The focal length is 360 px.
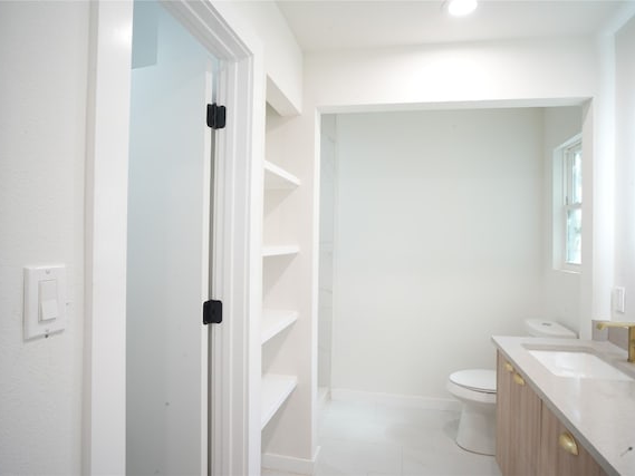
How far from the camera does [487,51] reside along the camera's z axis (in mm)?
1930

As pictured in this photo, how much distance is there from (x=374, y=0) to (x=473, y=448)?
2.62 metres

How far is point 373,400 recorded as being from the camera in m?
2.94

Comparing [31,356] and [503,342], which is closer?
[31,356]

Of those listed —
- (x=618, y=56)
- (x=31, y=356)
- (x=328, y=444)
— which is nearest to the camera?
(x=31, y=356)

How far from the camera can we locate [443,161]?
285 cm

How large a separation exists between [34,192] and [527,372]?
1608 mm

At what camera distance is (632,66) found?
1.62 metres

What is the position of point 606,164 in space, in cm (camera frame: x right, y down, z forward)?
(152, -39, 181)

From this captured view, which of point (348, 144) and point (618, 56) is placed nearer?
point (618, 56)

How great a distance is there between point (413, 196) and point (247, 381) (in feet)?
6.63

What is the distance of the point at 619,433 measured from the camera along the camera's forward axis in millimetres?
916

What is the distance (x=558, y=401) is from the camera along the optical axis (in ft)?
3.64

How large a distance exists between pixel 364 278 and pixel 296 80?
1643mm

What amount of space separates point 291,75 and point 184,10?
90 centimetres

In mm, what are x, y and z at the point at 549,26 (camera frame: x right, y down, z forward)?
(1193, -1088, 1786)

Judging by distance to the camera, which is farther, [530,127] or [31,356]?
[530,127]

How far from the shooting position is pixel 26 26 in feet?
2.06

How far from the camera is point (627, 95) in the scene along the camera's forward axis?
1663 mm

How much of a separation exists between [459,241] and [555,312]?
82 centimetres

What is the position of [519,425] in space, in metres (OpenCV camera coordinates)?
(0.87, 0.81, 1.51)

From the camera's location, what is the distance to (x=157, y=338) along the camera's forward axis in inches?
55.1

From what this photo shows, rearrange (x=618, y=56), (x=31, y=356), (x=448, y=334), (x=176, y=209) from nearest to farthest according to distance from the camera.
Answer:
(x=31, y=356), (x=176, y=209), (x=618, y=56), (x=448, y=334)
